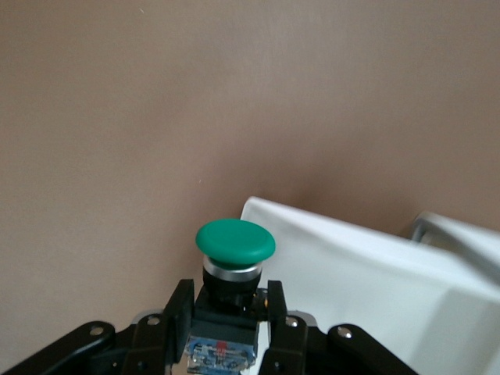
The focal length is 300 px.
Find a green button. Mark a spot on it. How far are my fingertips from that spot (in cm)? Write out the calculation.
Where the fingertips would meet: at (232, 298), depth ≈ 16.4 cm
Green button: at (231, 241), depth ≈ 14.3 cm
Forward = object depth - fingertip depth = 14.3 - 16.4 = -2.1 cm
Right of the fingertips ≈ 0.1 cm
Down from the fingertips ≈ -3.5 cm
Distance = sqrt(forward^2 + right^2 + down^2) = sqrt((-2.1)^2 + 0.1^2 + (-3.5)^2) = 4.1 cm
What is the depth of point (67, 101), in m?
0.297
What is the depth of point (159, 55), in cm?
28.2
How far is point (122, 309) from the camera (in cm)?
35.2
